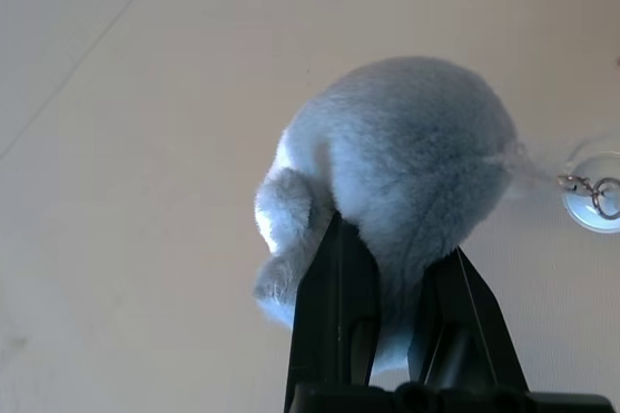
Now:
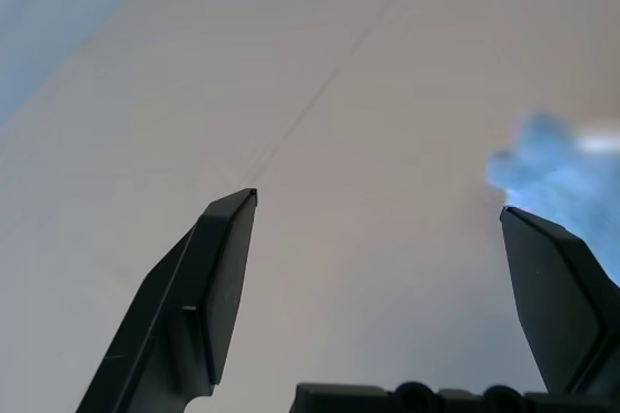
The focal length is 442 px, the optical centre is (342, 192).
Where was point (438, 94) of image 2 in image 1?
out of view
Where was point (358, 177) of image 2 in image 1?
out of view
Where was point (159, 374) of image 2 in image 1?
on the gripper
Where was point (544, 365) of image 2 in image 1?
on the gripper
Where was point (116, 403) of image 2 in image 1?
on the gripper
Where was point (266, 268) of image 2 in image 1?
out of view
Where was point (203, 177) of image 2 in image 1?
out of view
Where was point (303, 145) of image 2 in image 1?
out of view
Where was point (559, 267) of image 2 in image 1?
on the gripper
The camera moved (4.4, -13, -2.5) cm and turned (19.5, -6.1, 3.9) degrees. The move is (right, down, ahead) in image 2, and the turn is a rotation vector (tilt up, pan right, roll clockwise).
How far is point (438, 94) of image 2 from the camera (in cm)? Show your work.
Match in image 1: out of view, so can't triangulate
Depth ≈ 32.4 cm
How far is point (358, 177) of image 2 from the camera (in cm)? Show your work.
Match in image 1: out of view, so can't triangulate
Depth ≈ 31.6 cm
